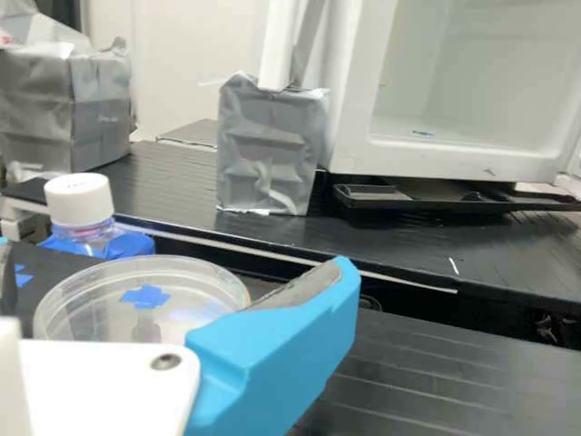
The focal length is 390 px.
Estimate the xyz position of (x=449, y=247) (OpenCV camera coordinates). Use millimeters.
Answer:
(139, 27, 354)

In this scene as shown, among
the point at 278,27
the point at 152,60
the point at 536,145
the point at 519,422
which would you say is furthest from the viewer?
the point at 152,60

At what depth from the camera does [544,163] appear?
0.478 m

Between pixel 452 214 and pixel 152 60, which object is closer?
pixel 452 214

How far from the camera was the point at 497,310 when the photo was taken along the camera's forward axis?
0.319m

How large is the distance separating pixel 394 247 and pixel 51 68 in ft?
1.141

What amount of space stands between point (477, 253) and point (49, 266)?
326 millimetres

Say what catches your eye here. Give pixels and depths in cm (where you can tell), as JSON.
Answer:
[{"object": "white-capped bottle", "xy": [81, 203], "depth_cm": 26.8}, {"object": "blue cross", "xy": [145, 295]}]

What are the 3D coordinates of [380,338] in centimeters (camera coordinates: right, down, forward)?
(4.7, 6.6, 21.6)

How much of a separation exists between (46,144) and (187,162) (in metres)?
0.155

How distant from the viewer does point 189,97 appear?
1.148 metres

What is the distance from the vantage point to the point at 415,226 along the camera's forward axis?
0.391m

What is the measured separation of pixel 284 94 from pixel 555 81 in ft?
1.181

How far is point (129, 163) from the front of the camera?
47.2cm

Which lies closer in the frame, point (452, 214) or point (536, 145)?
point (452, 214)

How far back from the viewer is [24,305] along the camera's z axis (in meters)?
0.205

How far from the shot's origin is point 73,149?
396 millimetres

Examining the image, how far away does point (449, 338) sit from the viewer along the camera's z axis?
0.224 metres
